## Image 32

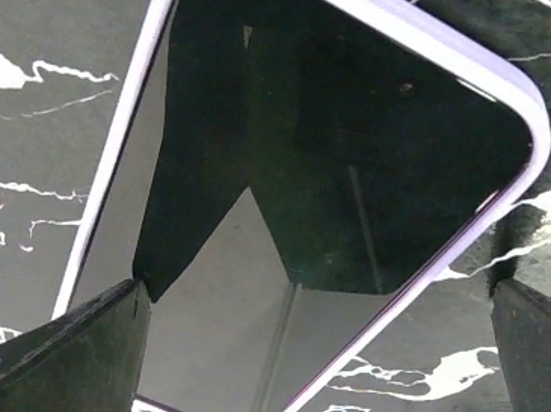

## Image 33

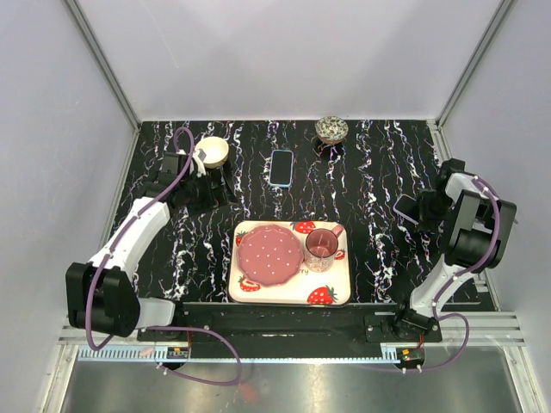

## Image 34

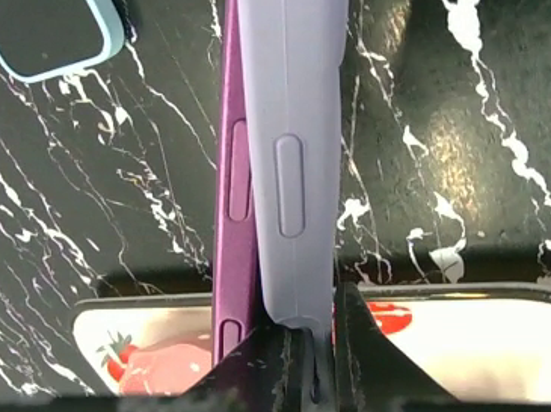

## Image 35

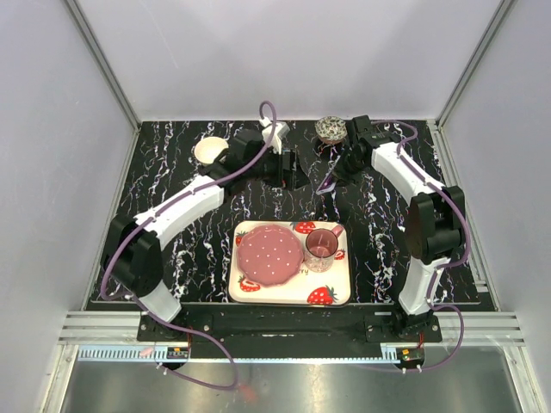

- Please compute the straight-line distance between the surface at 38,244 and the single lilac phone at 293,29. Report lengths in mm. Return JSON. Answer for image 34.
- {"value_mm": 372}
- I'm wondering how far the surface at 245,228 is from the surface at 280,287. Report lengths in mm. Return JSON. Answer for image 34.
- {"value_mm": 12}
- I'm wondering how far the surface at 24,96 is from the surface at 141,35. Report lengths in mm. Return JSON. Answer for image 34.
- {"value_mm": 95}
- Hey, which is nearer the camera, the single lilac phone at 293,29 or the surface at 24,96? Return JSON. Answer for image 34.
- {"value": "single lilac phone at 293,29"}
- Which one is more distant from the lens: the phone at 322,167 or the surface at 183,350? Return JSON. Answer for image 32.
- {"value": "surface at 183,350"}
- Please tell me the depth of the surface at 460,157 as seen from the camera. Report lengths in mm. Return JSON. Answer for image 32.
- {"value_mm": 113}
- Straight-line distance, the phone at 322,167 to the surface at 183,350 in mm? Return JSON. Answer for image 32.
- {"value_mm": 81}
